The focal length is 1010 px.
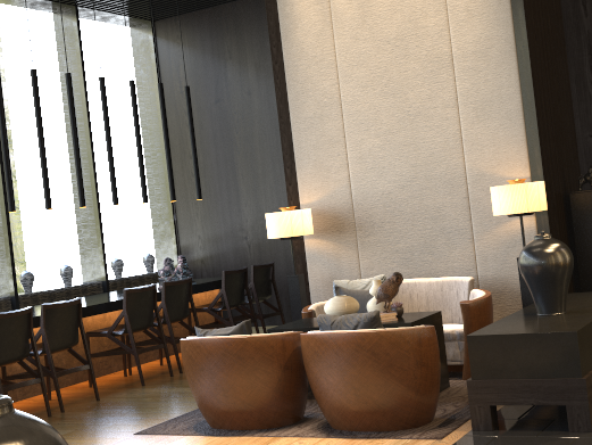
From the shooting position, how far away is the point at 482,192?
7.78 metres

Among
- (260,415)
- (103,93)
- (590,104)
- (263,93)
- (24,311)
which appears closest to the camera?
(260,415)

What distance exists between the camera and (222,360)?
19.6 ft

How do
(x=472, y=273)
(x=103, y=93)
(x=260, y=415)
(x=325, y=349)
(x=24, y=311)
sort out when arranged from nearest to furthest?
1. (x=325, y=349)
2. (x=260, y=415)
3. (x=24, y=311)
4. (x=472, y=273)
5. (x=103, y=93)

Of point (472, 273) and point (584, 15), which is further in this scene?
point (584, 15)

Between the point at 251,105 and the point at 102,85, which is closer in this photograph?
the point at 102,85

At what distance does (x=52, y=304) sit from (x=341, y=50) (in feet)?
10.1

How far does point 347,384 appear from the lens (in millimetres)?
5633

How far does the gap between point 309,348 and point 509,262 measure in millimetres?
2499

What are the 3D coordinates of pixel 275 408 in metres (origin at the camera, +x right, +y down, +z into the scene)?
(-0.13, 1.11, 6.07)

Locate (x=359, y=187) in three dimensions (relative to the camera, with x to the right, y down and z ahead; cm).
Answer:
(51, -29, 823)

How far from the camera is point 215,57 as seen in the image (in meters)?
12.3

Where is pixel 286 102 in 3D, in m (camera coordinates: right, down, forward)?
(-0.08, -1.00, 8.50)

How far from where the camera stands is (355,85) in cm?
820

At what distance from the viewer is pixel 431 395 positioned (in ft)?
18.9

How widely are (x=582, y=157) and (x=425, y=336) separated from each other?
17.5ft

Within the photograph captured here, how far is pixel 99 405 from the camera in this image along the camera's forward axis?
299 inches

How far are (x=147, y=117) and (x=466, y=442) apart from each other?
27.3 ft

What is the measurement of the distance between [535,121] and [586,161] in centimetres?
305

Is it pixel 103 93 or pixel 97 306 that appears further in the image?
pixel 103 93

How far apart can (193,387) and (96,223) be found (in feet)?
18.0

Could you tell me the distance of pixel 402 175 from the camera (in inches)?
317

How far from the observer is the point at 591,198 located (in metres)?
7.91
